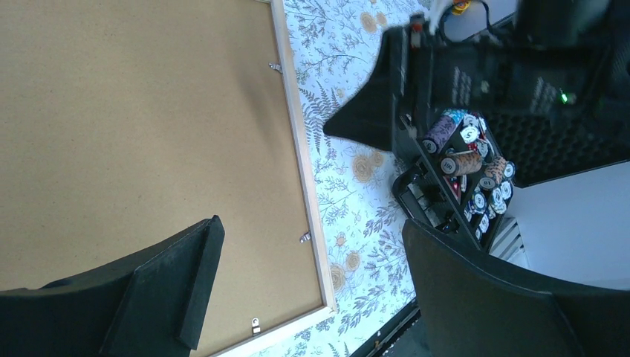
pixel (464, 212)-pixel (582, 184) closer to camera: Pixel (464, 212).
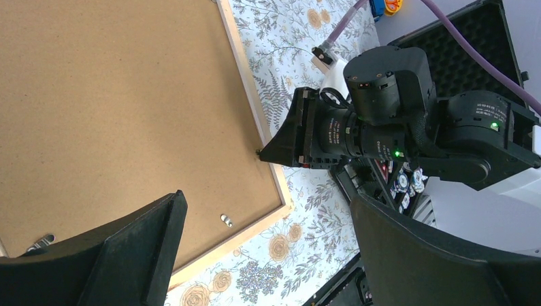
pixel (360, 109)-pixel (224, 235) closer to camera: Pixel (360, 109).
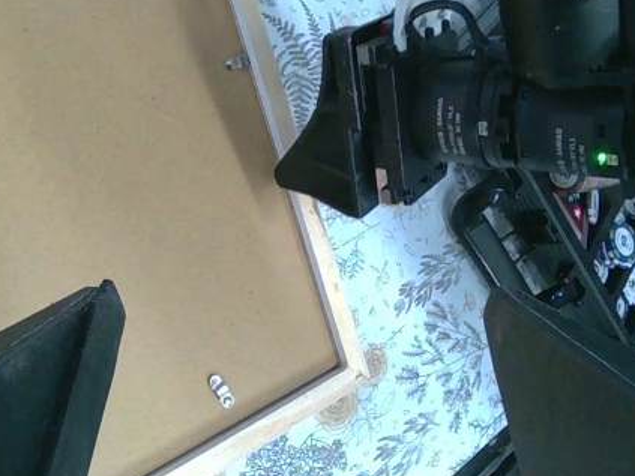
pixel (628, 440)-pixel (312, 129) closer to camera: Pixel (628, 440).
